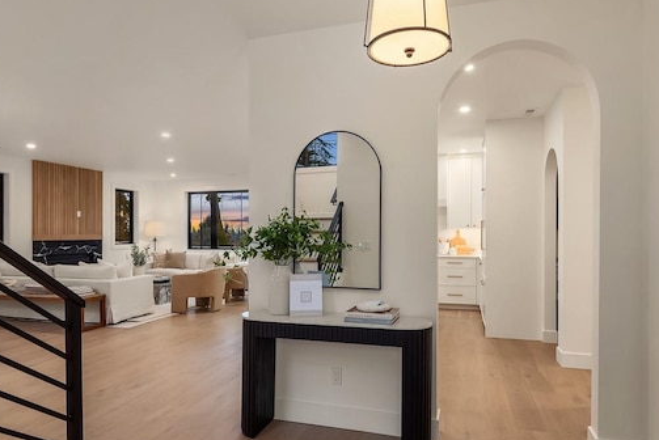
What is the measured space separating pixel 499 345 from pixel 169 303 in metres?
5.85

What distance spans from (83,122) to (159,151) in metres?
1.94

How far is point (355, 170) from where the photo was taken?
9.26 ft

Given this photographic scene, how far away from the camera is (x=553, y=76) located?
12.4 ft

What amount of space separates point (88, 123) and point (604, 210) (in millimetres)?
5572

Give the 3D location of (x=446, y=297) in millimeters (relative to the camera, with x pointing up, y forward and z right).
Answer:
(-1272, 7000, 1901)

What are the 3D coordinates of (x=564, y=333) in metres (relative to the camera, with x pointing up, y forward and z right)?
(-1.09, 4.10, 2.25)

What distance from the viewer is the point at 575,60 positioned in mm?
2454

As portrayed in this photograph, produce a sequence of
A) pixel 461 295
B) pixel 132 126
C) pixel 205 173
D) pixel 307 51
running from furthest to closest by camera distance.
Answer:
pixel 205 173 → pixel 461 295 → pixel 132 126 → pixel 307 51

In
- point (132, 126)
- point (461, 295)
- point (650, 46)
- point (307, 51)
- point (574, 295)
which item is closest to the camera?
point (650, 46)

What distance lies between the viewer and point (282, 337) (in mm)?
2605

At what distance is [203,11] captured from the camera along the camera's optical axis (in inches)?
106

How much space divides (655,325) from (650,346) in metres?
0.14

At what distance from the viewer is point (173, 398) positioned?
10.9 feet

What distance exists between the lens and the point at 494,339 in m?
5.06

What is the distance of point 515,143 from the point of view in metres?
5.12

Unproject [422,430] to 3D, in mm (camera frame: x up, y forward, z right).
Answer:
(-1170, 2374, 518)

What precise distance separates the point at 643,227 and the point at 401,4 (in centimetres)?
187

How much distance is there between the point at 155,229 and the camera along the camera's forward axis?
430 inches

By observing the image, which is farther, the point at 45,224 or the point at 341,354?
the point at 45,224

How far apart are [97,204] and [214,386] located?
7.44 meters

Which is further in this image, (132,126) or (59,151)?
(59,151)
